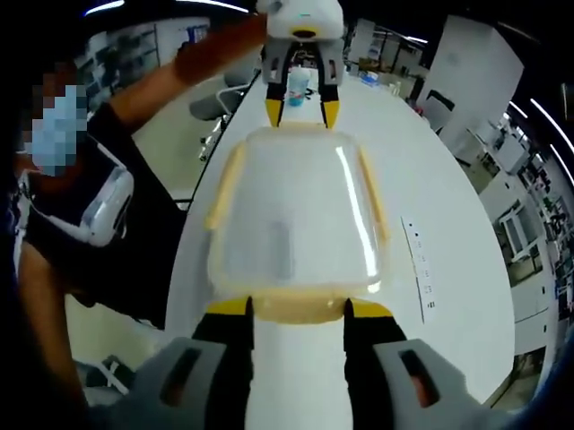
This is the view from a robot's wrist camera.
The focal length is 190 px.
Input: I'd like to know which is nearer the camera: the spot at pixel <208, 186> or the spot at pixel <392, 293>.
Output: The spot at pixel <392, 293>.
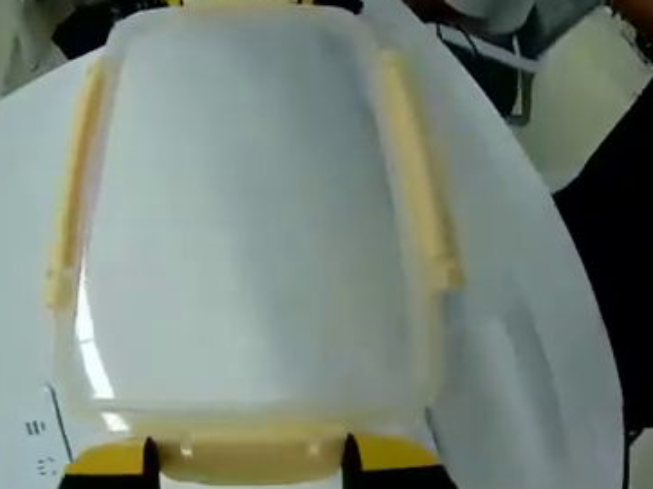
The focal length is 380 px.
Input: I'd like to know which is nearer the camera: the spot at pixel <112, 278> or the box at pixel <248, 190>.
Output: The spot at pixel <112, 278>.
